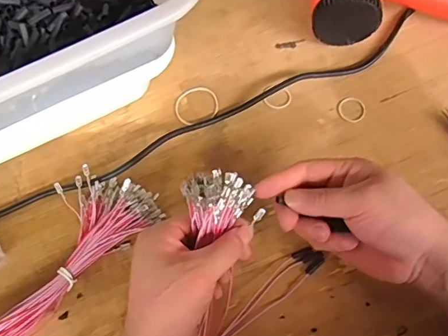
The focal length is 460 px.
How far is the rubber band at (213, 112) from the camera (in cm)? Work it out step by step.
Opposite edges: (174, 114), (218, 97)
Real size: about 5.0 cm
Apparent size = sqrt((218 - 174)^2 + (114 - 97)^2) = 47 px
Distance from the camera = focal length * real size / apparent size = 460 * 5.0 / 47 = 48.9 cm
